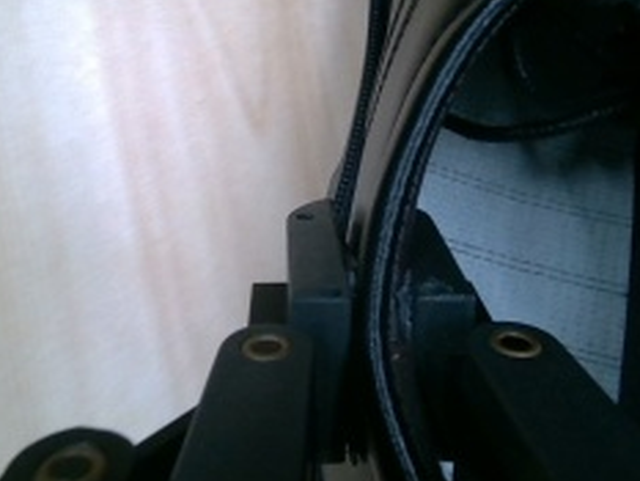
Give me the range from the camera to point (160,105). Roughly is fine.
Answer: Looks like 0.18 metres.
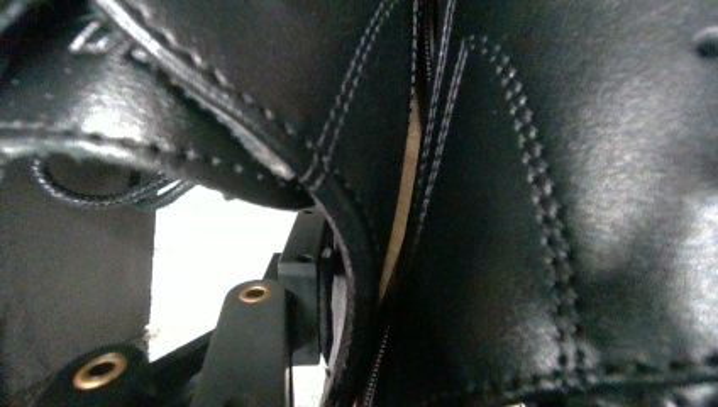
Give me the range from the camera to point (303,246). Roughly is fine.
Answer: Looks like 0.09 metres.
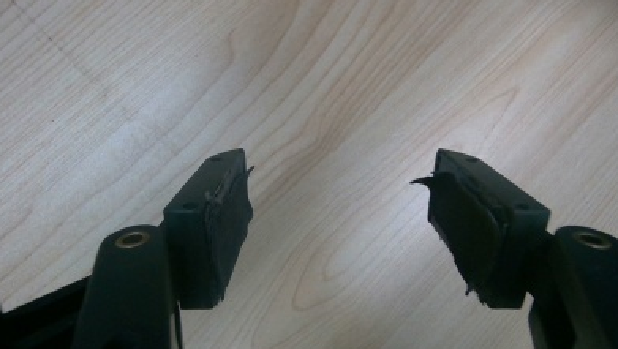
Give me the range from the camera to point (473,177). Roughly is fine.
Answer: Looks like 0.09 metres.
